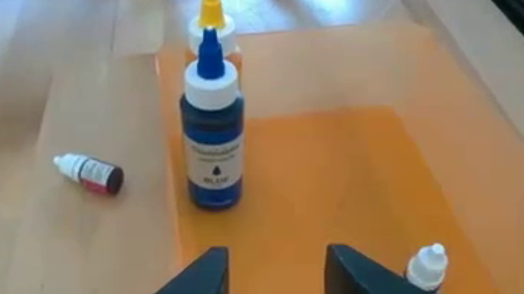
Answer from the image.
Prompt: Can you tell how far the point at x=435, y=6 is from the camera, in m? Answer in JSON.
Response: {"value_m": 0.511}

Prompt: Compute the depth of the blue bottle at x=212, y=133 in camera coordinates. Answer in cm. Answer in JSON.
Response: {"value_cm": 26.4}

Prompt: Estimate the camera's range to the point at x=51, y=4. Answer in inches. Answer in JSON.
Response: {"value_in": 19.4}

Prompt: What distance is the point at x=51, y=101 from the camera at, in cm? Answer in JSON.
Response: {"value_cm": 38.3}

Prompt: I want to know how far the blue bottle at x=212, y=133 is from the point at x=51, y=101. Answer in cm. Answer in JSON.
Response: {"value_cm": 18.7}

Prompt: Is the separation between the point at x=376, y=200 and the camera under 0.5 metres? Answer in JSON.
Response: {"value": true}

